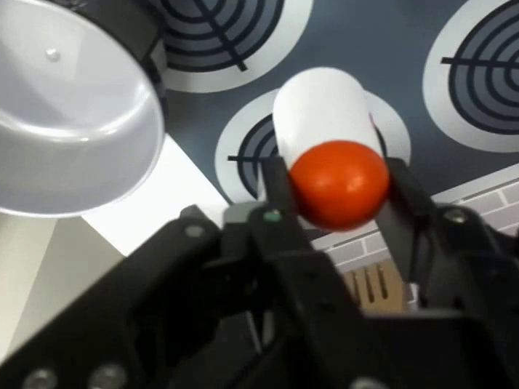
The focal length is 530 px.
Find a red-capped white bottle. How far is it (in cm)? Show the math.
Pixel: (323, 112)
Opposite edges: (285, 163), (378, 134)
Size in the image = sqrt((378 - 285)**2 + (163 - 134)**2) = 97 px
True size ~ 3.0 cm
Depth = focal length * true size / size in the image = 530 * 3.0 / 97 = 16.4 cm
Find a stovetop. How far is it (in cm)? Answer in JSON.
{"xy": [371, 22], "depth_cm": 26.7}
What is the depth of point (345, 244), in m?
0.362
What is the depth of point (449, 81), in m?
0.286
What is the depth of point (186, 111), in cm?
30.4
